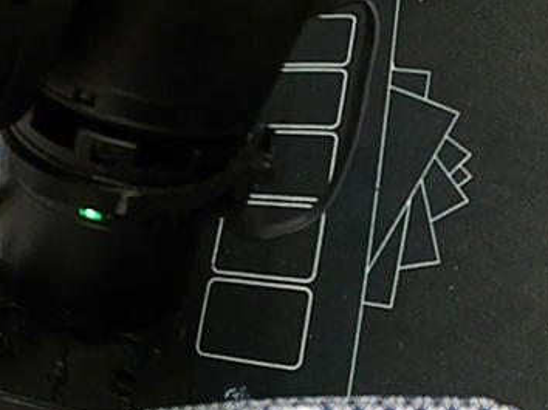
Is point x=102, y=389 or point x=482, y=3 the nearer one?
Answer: point x=102, y=389
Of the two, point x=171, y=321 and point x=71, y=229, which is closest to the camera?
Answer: point x=71, y=229
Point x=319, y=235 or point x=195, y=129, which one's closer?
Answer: point x=195, y=129
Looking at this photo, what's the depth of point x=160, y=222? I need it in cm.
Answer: 10.6 cm
